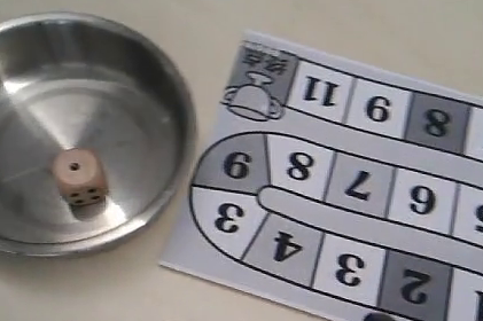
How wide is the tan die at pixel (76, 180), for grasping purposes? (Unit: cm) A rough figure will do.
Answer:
Approximately 3 cm
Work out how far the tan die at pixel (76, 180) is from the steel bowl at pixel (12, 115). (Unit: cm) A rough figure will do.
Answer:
Approximately 9 cm
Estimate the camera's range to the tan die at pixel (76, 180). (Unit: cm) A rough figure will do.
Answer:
Approximately 36 cm
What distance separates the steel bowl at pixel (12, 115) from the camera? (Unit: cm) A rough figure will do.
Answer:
Approximately 41 cm
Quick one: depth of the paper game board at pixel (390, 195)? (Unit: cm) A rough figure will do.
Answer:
Approximately 41 cm
